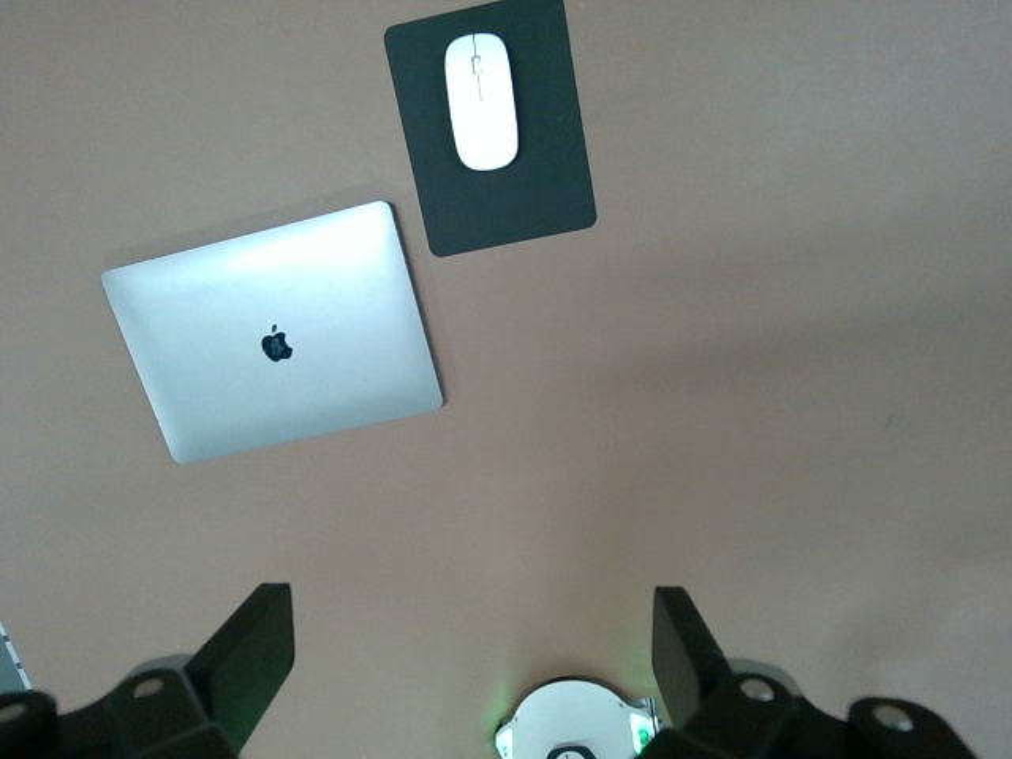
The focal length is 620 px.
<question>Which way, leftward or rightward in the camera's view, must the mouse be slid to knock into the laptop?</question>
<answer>Leftward</answer>
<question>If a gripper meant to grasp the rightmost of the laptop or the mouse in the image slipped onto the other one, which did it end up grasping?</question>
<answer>The laptop</answer>
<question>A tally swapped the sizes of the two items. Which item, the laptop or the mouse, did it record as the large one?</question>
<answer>The mouse</answer>
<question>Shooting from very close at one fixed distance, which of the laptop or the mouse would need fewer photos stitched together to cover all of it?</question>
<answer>The mouse</answer>
